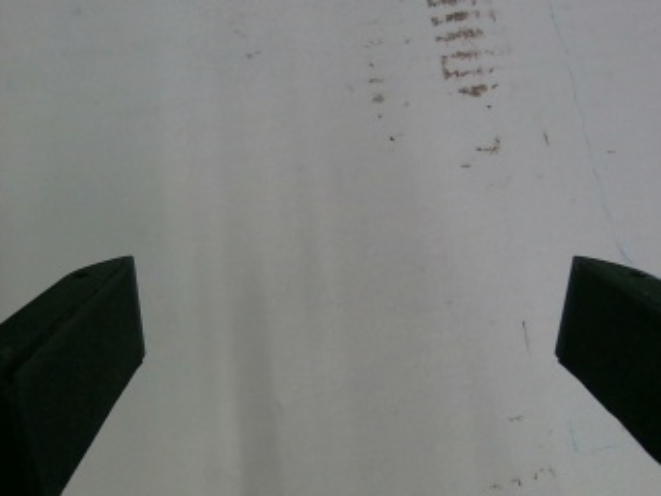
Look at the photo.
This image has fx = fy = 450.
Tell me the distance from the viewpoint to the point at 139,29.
216 millimetres

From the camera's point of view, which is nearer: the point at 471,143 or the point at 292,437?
the point at 292,437

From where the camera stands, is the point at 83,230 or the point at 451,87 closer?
the point at 83,230

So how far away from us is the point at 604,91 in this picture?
259 millimetres

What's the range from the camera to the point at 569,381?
223 millimetres

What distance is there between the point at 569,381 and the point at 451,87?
160 millimetres

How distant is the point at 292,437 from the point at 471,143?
170 millimetres

